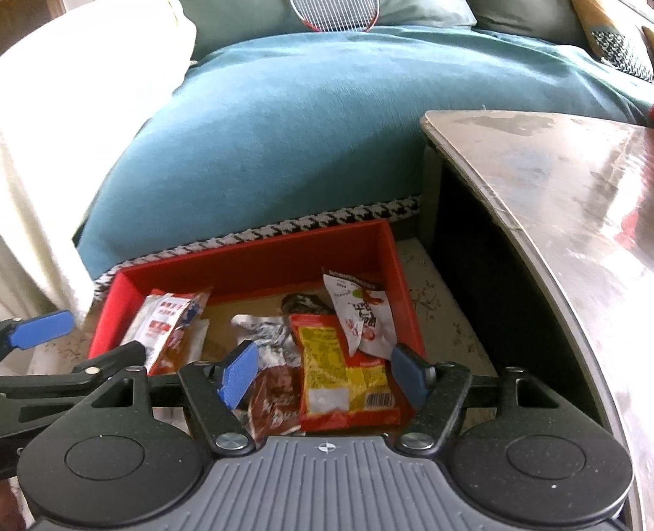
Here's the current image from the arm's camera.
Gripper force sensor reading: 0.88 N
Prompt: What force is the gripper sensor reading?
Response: 0.88 N

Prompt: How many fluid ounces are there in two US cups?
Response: Two US cups hold 16 US fluid ounces.

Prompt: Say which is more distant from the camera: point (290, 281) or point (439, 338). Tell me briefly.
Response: Point (290, 281), I'd say.

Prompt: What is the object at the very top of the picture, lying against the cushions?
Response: It is a racket with a strung head, only partly in view.

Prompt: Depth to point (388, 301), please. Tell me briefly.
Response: 27.4 centimeters, roughly.

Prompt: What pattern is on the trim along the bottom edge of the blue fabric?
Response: Black-and-white houndstooth

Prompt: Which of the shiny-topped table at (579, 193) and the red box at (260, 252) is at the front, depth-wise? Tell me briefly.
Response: The shiny-topped table, by the look of it.

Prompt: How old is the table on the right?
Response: The photo doesn't show how old the table is, so I can't tell.

